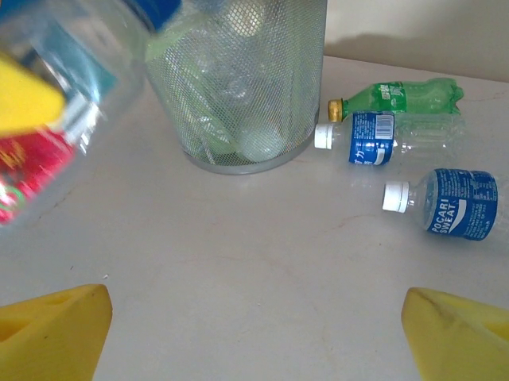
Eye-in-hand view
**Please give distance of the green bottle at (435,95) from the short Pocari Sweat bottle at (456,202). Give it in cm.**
17.5

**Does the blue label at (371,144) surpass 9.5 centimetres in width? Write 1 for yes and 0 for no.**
0

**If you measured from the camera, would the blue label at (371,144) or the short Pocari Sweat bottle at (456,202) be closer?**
short Pocari Sweat bottle

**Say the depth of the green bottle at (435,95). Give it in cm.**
38.0

